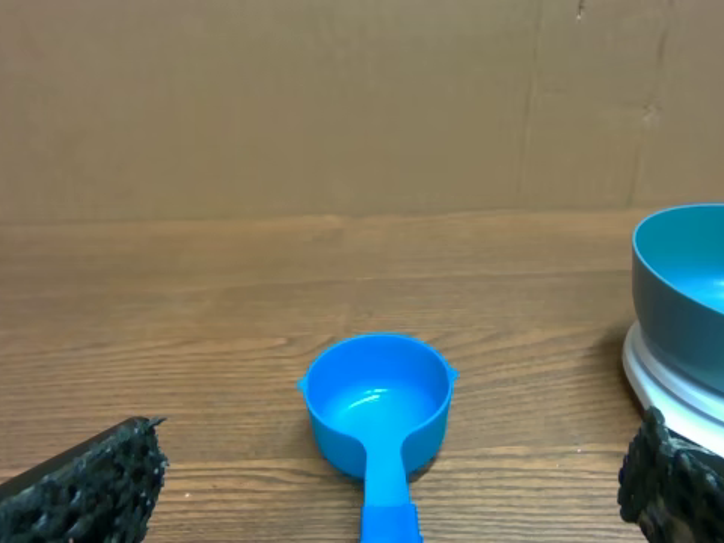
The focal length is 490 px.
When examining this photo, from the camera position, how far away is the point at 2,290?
0.501 m

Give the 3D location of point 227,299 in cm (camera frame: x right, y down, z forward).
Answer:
(-12.2, 2.6, 46.1)

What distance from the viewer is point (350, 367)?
32.2cm

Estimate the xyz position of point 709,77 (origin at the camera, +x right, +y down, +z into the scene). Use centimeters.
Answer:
(39.4, -22.0, 52.1)

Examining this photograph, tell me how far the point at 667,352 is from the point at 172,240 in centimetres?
50.6

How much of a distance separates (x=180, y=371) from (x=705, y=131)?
0.619 meters

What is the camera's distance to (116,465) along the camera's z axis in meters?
0.085

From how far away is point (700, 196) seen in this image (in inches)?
23.08

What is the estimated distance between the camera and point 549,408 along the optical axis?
0.317 m

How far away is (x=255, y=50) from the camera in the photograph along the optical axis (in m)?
0.531

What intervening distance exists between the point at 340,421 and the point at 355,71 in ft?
1.263

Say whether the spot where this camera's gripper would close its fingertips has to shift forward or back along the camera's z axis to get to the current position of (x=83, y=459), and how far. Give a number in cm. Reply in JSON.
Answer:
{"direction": "back", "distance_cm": 1.7}

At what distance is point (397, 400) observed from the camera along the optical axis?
1.066 feet

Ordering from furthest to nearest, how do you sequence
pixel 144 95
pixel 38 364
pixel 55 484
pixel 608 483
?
pixel 144 95, pixel 38 364, pixel 608 483, pixel 55 484

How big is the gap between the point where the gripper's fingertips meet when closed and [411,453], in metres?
0.174

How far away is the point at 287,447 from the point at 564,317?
0.249 metres

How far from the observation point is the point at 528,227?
56.1 cm

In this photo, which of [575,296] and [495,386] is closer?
[495,386]

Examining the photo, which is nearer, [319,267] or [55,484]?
[55,484]

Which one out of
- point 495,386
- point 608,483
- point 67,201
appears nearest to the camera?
point 608,483

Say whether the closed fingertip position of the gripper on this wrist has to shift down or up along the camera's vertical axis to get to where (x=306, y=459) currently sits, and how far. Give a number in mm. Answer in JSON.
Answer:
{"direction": "down", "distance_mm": 79}

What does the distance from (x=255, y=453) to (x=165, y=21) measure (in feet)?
1.477

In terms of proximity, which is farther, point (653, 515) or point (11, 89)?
point (11, 89)

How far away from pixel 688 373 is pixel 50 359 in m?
0.452

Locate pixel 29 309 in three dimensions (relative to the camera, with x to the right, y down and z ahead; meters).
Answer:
(-0.301, 0.035, 0.467)

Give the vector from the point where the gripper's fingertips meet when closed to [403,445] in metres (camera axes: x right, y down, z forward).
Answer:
(0.015, 0.054, 0.152)

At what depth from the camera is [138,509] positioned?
9.1 cm
